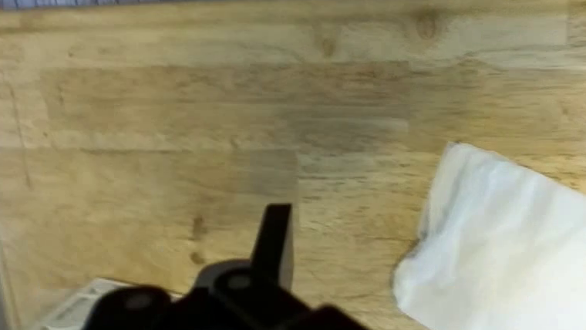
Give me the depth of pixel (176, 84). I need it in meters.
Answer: around 0.417m
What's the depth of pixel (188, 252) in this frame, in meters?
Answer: around 0.479m
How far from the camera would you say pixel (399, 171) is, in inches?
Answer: around 15.9in
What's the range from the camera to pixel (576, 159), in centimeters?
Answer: around 36.7cm
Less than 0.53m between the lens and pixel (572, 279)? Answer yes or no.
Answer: yes
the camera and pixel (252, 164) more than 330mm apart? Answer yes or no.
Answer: yes
